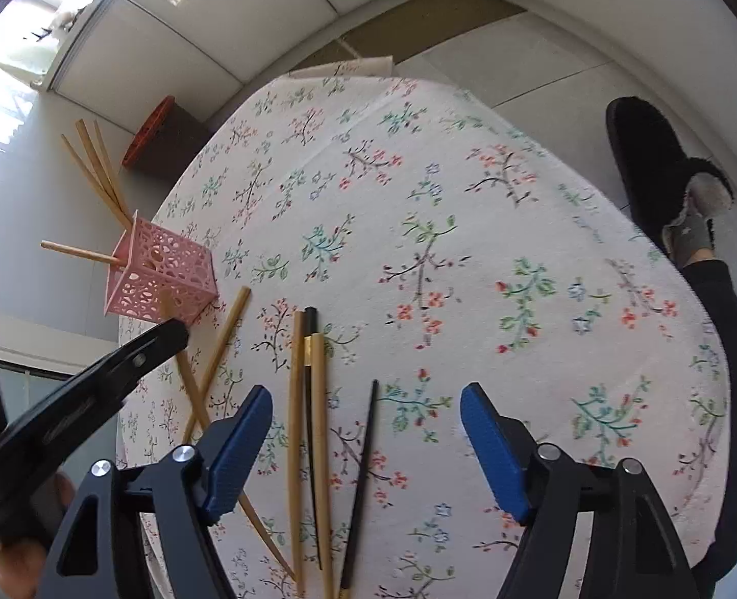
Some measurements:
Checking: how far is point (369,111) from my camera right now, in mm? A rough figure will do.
~251 mm

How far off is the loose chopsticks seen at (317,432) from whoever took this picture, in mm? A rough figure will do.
~187 mm

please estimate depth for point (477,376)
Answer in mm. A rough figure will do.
~157 mm

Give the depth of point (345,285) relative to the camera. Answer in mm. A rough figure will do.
~212 mm

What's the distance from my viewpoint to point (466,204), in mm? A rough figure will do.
~185 mm

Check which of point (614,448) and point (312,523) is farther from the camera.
point (312,523)

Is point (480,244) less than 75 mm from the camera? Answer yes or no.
no

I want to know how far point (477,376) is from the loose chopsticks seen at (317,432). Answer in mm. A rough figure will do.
~106 mm

